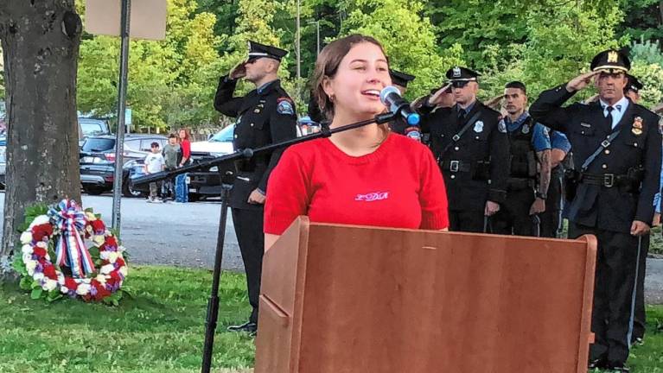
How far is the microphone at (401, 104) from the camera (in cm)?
296.3
